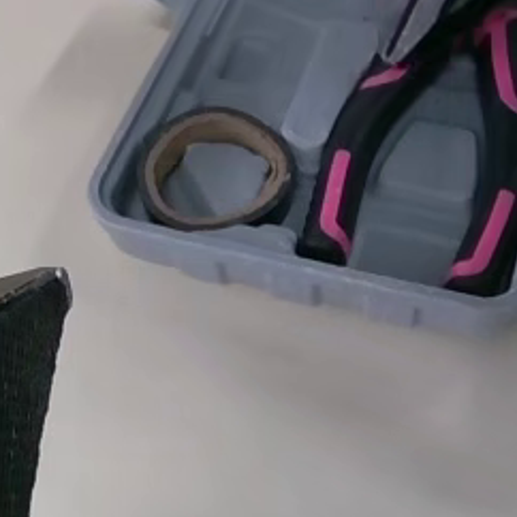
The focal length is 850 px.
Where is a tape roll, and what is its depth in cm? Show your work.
Location: (204, 124)
Edges: (142, 168), (293, 168)
Size in pixels = 293 - 142 = 151 px
Real size ≈ 4.2 cm
Depth = focal length · real size / size in pixels = 850 · 4.2 / 151 = 23.6 cm
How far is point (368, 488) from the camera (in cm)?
19.3
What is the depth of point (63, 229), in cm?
23.9
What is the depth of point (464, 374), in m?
0.207
